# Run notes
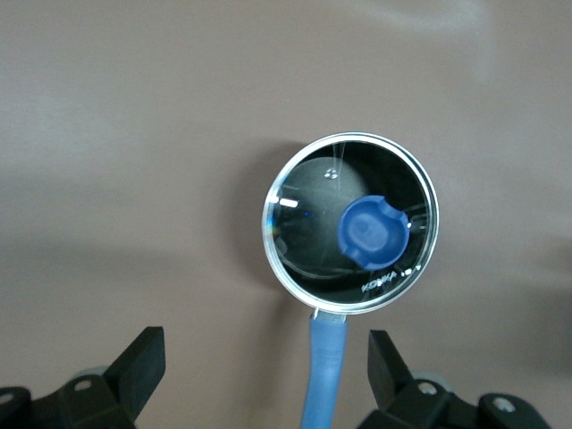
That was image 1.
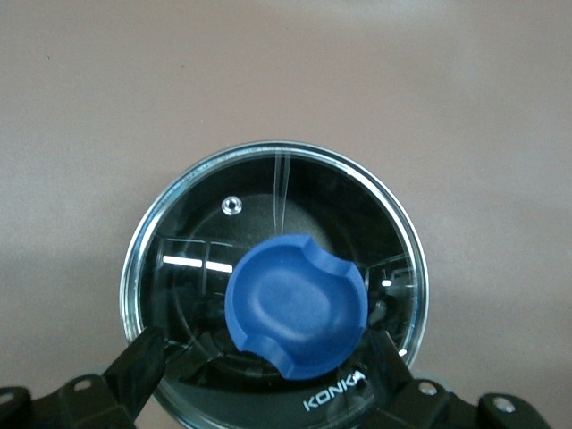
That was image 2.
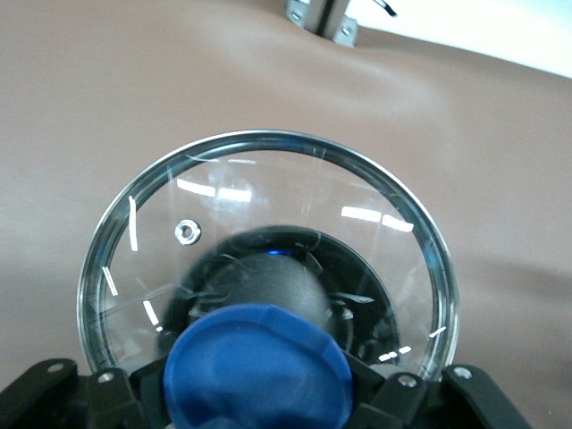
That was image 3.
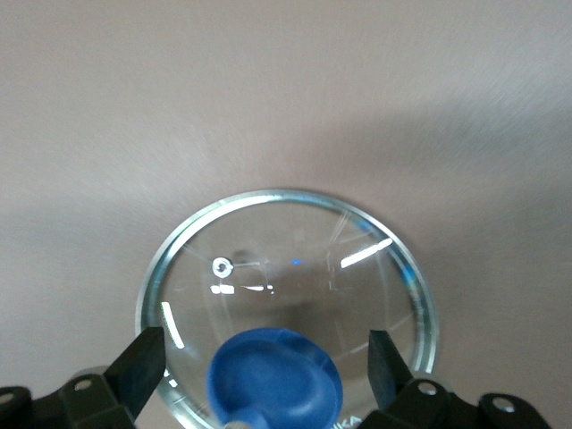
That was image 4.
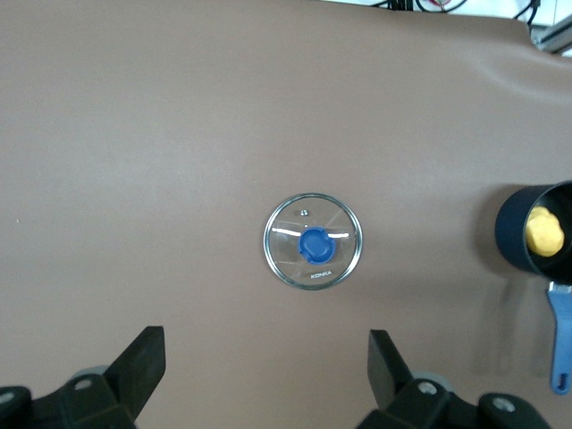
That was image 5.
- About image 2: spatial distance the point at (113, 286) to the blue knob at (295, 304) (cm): 17.5
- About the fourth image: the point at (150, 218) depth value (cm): 20.3
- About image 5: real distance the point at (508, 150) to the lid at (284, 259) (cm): 45.2
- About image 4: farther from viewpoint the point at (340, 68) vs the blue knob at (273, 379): point at (340, 68)
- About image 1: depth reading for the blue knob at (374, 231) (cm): 28.4
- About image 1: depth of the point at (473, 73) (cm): 42.0
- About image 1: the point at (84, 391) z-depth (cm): 10.2
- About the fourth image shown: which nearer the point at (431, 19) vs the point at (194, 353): point at (431, 19)
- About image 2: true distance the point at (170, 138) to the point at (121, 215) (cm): 7.2
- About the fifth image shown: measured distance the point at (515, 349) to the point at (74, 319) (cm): 80.9
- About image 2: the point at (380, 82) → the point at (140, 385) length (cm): 29.1
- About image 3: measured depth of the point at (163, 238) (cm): 19.1
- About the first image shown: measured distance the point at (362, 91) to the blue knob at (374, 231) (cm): 19.7
